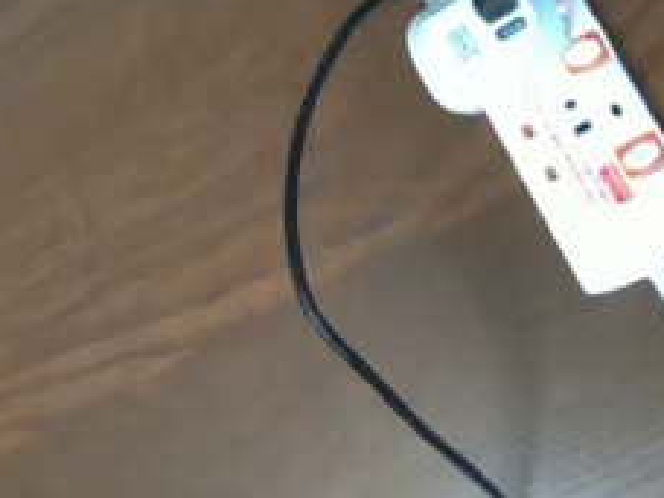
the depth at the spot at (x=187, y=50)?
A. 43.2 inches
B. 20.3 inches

B. 20.3 inches

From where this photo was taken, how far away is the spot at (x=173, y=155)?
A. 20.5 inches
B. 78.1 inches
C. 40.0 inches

A. 20.5 inches

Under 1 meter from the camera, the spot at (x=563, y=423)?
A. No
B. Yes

B. Yes

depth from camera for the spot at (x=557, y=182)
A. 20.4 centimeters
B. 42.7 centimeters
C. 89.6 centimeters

B. 42.7 centimeters

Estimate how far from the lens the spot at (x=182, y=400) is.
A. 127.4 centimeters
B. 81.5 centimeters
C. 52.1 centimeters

C. 52.1 centimeters

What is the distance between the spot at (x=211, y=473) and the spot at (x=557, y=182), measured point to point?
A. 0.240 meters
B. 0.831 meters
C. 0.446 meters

A. 0.240 meters

